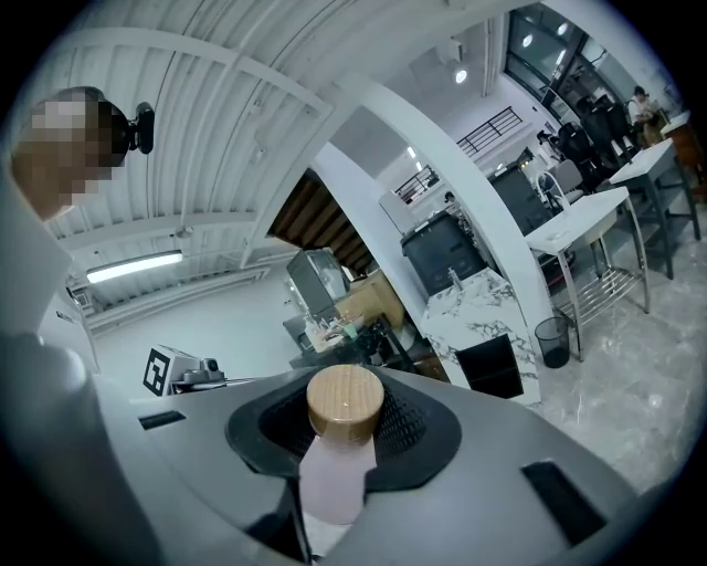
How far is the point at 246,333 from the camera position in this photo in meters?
2.854

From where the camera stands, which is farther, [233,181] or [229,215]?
[229,215]

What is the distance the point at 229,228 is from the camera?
208.8 cm

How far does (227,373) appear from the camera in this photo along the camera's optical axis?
2.288 metres

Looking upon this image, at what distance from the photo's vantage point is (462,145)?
4.466 meters

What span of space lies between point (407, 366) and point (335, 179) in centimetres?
203.1

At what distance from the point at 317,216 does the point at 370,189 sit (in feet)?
3.341

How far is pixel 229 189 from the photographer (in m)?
1.581

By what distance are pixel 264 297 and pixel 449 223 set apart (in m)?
3.597

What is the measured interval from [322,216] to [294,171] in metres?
0.975

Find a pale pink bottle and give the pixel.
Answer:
(335, 470)

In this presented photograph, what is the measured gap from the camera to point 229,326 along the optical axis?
269.3 cm

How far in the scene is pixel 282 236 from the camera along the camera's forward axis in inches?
108.71

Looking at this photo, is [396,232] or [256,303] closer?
[396,232]

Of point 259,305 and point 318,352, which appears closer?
point 318,352

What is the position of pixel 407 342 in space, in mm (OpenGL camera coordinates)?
(614, -653, -1732)

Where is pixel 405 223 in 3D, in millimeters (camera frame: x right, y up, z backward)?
(832, 895, -2399)

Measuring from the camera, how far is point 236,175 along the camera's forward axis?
1.483 m
